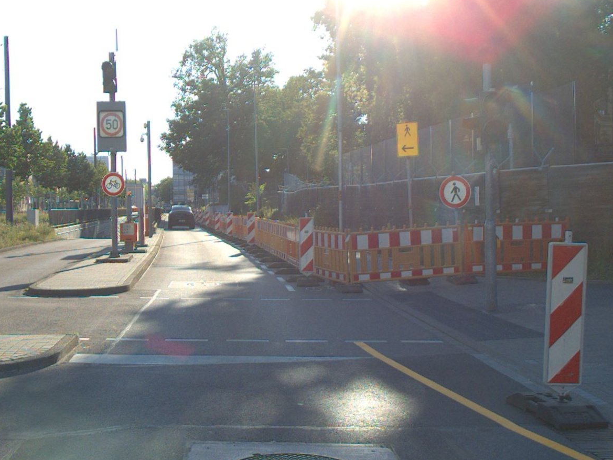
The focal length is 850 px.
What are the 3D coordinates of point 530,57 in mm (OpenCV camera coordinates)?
(9110, -6709, 35289)

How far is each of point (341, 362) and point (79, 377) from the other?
2.63 meters

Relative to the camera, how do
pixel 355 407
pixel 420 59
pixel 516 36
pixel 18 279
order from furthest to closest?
pixel 516 36 → pixel 420 59 → pixel 18 279 → pixel 355 407

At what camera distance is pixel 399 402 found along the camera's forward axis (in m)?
7.08

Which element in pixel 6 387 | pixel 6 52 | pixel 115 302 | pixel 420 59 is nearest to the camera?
pixel 6 387

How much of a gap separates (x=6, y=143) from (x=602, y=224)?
26.9 m

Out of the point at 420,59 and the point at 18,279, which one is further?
the point at 420,59

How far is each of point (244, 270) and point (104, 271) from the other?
3786 mm

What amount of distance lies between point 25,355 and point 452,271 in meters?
9.88

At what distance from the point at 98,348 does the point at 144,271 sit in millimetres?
10380

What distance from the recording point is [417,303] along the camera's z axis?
1374 centimetres

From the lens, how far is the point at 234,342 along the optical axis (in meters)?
9.95

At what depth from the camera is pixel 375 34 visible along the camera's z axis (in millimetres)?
35979

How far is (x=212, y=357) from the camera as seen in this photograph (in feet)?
29.0

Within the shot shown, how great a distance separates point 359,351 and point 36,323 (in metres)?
4.51

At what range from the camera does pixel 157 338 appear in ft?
32.5

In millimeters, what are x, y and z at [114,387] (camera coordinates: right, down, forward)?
(-1641, 1289, 7177)

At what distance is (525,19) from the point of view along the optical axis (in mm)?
34158

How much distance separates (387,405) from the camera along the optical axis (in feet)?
22.0

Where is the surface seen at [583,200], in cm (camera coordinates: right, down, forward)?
(543, -57, 1720)

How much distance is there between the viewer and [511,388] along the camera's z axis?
7.08 m

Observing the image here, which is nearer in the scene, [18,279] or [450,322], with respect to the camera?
[450,322]
